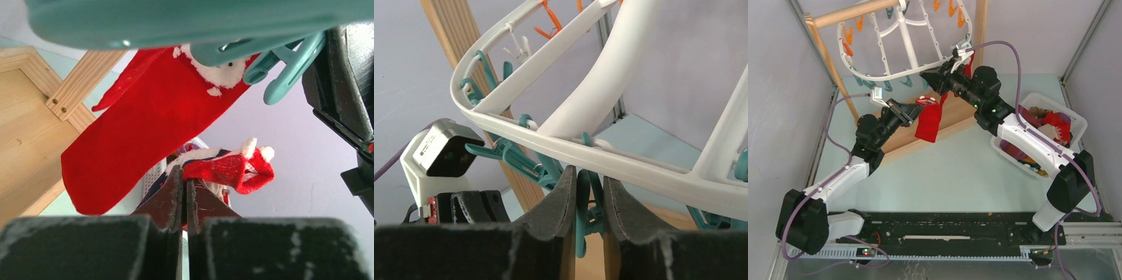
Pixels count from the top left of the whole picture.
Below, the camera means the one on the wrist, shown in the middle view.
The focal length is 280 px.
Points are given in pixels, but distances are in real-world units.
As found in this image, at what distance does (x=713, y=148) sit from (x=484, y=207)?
0.181 m

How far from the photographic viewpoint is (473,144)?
235 mm

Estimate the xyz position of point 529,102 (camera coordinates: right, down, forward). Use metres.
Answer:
(-0.078, -0.097, 0.728)

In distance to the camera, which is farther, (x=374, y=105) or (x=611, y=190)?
(x=374, y=105)

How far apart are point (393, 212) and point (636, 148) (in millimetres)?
607

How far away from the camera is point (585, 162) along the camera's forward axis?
0.436ft

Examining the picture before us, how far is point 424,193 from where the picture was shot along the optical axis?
0.220 metres

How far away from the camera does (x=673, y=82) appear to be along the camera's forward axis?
0.617 m

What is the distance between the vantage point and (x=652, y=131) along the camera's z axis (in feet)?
2.467

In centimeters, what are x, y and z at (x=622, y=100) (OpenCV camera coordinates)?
(19.2, -12.4, 84.3)

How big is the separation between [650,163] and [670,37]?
532mm

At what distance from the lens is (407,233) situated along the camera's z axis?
3.6 centimetres

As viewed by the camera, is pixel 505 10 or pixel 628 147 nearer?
pixel 505 10

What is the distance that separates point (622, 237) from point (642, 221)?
18 millimetres

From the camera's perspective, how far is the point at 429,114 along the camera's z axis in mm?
621

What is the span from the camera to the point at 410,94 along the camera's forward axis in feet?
1.922

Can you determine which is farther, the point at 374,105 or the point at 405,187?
the point at 405,187
